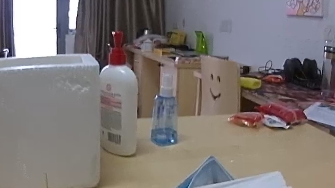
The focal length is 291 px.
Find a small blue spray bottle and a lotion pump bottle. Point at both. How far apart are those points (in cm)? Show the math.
Small blue spray bottle: pixel (164, 112), depth ≈ 50.6 cm
Lotion pump bottle: pixel (118, 109), depth ≈ 44.6 cm
Difference across the image ≈ 7.8 cm
Depth difference = 50.6 - 44.6 = 6.0 cm
Total distance = √(difference across the image² + depth difference²) = √(7.8² + 6.0²) = 9.8 cm
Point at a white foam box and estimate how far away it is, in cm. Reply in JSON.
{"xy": [32, 124], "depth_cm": 32.6}
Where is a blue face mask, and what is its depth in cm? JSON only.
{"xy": [201, 181], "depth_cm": 33.5}
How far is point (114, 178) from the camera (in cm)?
40.5
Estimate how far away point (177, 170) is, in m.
0.433
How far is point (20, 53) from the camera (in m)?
3.593
